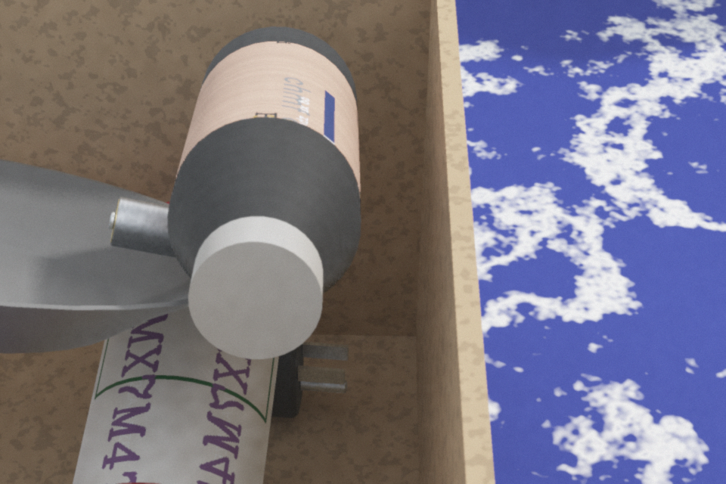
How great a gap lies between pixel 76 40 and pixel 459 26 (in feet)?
1.07

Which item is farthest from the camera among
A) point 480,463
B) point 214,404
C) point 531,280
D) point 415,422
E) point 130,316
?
point 531,280

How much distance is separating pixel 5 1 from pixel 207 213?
0.555 feet

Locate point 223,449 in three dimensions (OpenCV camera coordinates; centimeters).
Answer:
(-4.1, 6.1, 39.2)

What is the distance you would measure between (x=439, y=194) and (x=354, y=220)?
41mm

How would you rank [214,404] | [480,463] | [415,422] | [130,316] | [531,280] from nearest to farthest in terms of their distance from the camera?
[480,463]
[130,316]
[214,404]
[415,422]
[531,280]

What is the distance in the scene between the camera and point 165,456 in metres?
0.38

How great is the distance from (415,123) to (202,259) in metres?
0.19

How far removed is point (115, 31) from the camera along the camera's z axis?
0.45 m

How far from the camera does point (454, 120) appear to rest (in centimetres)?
34.9

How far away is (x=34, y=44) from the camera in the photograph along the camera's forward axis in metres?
0.45

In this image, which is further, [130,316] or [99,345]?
[99,345]

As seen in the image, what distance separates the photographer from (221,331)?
30.4 cm

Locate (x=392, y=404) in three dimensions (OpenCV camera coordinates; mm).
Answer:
(11, 61, 502)

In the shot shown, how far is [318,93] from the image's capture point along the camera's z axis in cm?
36.4

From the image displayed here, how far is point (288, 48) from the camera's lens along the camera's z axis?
387 millimetres

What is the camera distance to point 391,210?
19.47 inches

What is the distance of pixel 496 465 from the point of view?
0.48 m

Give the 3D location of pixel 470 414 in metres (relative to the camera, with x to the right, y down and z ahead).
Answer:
(0.021, 0.034, 0.264)

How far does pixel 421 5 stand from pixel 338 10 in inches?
1.08

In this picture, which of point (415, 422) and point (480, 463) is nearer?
point (480, 463)

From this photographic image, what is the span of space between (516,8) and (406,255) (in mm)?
291

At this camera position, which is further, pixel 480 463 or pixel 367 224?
pixel 367 224
